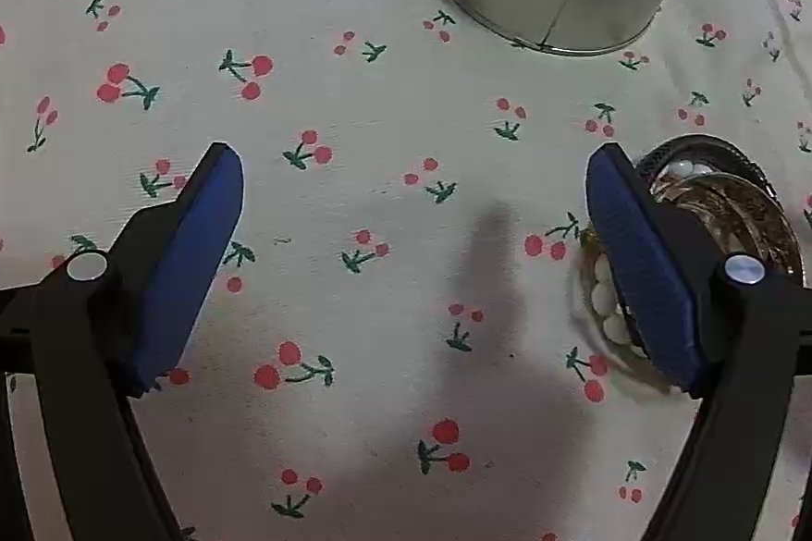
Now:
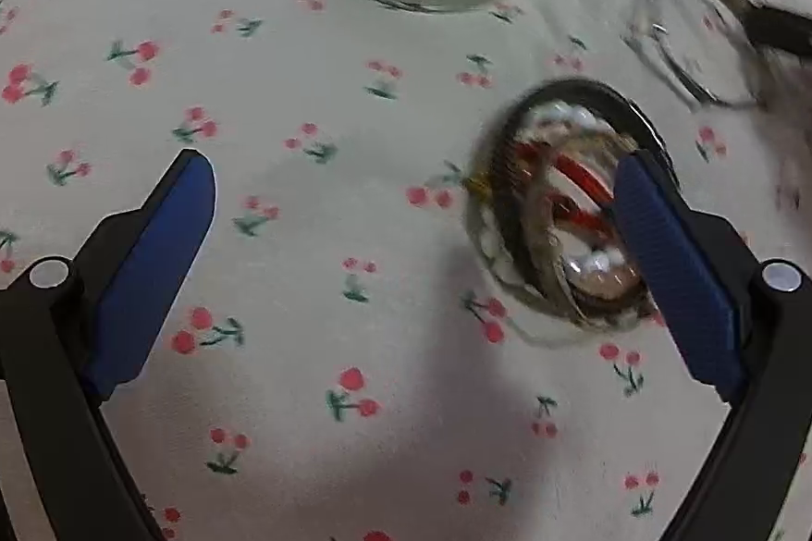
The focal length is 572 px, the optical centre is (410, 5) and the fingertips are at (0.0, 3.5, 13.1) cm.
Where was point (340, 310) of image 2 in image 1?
[440, 358]
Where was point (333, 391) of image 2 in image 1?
[423, 443]
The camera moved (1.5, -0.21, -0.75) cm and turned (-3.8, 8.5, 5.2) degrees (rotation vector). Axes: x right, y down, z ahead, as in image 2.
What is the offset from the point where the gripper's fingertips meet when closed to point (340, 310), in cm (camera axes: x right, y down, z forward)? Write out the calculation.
Same point in image 1: (440, 358)
Lens distortion: too large to triangulate
Depth by eye ≈ 13.5 cm
Right of the camera ≈ -1.8 cm
Down from the camera ≈ 8.0 cm
Offset = (right, down, depth) - fingertips = (-1.8, 8.0, 13.5) - (0.0, 3.5, 13.1) = (-1.8, 4.5, 0.4) cm
Between the fingers? no
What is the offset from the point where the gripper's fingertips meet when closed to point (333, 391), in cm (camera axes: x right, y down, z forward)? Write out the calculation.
Same point in image 1: (423, 443)
Lens distortion: too large to triangulate
Depth by eye ≈ 12.0 cm
Right of the camera ≈ -2.0 cm
Down from the camera ≈ 9.8 cm
Offset = (right, down, depth) - fingertips = (-2.0, 9.8, 12.0) - (0.0, 3.5, 13.1) = (-2.0, 6.3, -1.1) cm
Between the fingers? no
